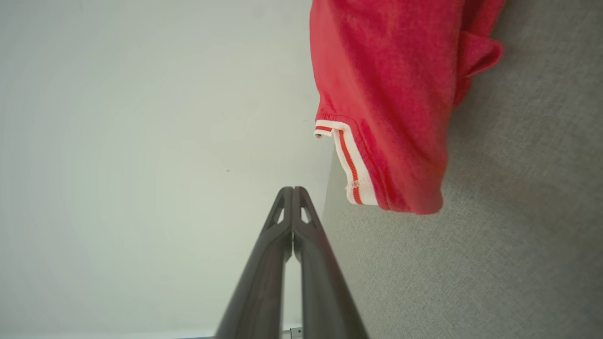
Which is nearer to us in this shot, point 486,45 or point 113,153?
point 486,45
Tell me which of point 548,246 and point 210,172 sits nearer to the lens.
point 548,246
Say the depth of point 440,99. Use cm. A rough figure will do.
about 10 cm
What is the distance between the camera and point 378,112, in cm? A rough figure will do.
about 11 cm
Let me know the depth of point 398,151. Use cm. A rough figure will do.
about 10 cm
